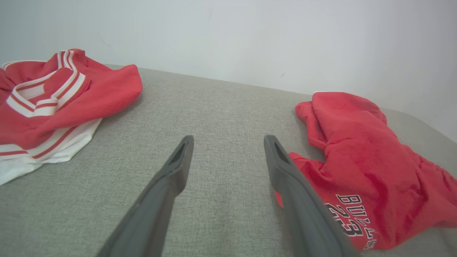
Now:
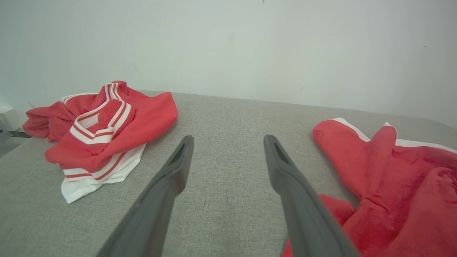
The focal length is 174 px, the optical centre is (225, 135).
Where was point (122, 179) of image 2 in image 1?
[68, 159]
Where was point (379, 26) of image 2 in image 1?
[362, 15]
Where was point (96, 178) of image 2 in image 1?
[34, 156]
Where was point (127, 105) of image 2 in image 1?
[81, 75]
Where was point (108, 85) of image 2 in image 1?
[62, 52]
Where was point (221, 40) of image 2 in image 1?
[200, 15]
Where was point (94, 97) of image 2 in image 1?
[42, 64]
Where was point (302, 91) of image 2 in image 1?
[283, 78]
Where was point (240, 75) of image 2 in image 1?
[220, 55]
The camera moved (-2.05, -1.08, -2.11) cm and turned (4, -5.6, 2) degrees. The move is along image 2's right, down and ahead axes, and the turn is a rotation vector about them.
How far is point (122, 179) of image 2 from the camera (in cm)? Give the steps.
In image 1: (68, 159)
Lens distortion: too large to triangulate
Depth ≈ 21.3 cm
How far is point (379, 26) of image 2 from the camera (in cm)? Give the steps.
In image 1: (362, 15)
Lens distortion: too large to triangulate
Depth ≈ 51.0 cm
